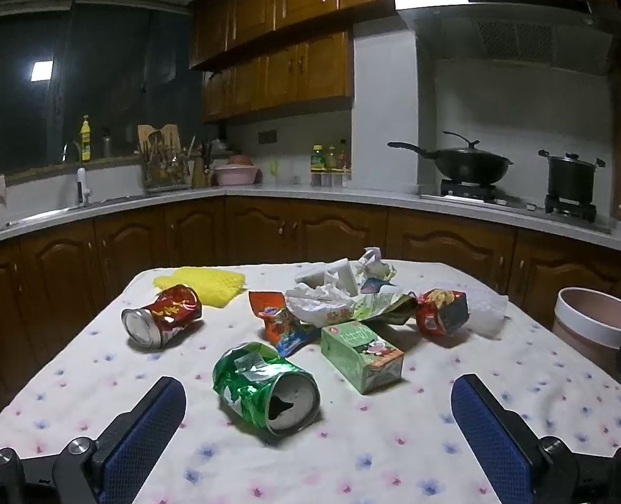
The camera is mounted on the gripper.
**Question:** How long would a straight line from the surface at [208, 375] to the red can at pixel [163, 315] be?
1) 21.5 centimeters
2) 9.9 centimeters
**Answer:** 2)

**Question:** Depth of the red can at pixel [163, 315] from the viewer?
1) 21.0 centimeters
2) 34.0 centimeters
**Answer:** 2)

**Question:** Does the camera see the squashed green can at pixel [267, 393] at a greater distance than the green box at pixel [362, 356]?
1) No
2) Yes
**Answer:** 1)

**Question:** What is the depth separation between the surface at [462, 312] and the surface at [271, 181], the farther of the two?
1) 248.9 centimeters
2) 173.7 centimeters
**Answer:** 2)

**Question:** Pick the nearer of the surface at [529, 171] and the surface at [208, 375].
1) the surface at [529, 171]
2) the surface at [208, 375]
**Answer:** 2)

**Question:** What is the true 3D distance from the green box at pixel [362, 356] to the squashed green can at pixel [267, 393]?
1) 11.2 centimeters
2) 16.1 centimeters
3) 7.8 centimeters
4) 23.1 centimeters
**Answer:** 1)

